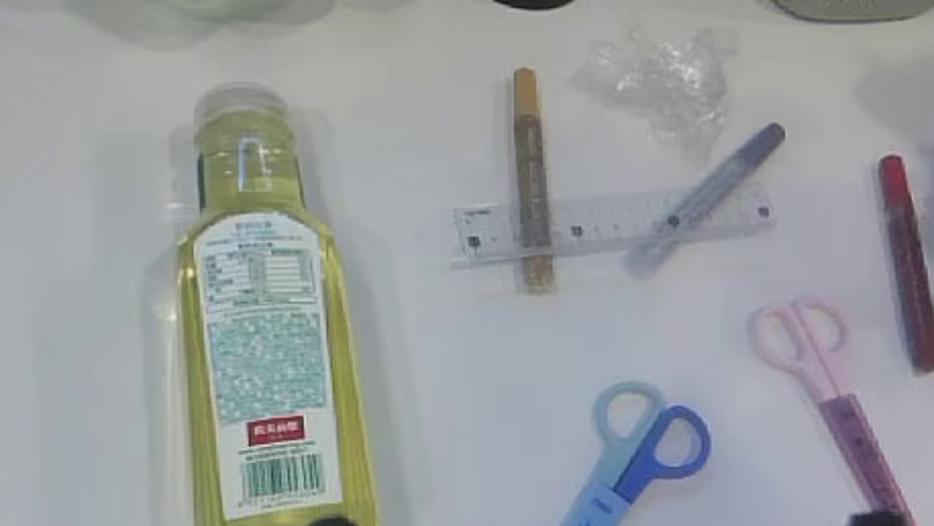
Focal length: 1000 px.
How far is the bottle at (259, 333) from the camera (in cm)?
34.4
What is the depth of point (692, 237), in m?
0.493
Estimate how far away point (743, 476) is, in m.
0.441
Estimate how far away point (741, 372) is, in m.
0.467
